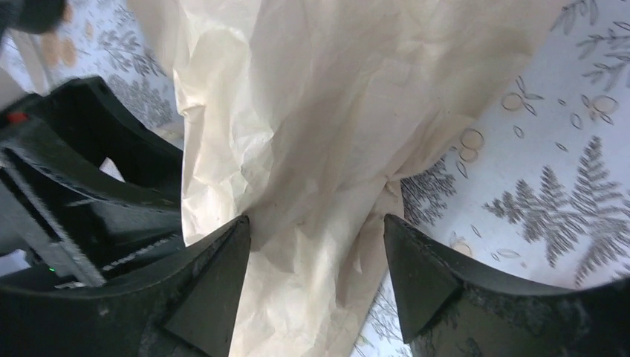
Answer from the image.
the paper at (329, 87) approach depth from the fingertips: 0.038 metres
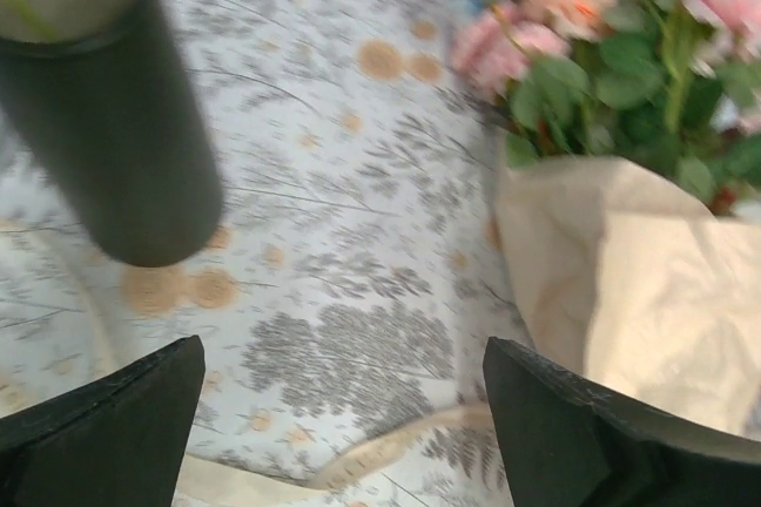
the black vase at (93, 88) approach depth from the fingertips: 0.085 metres
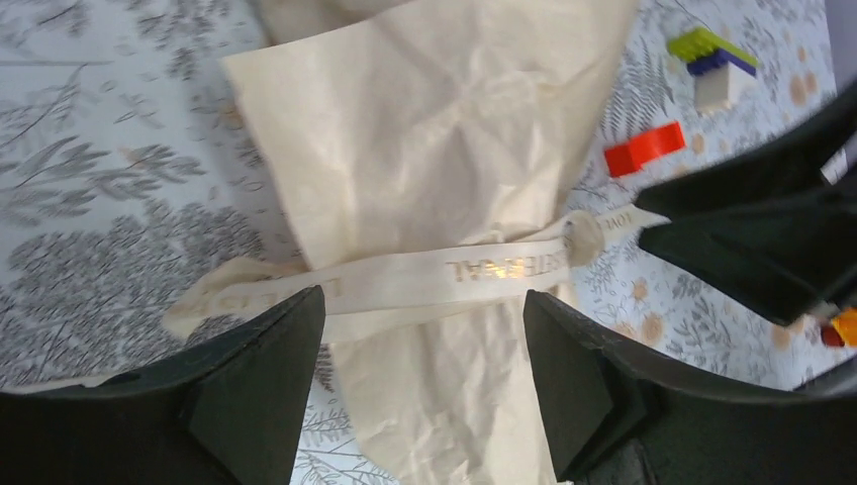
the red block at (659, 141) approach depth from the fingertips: 0.232 metres
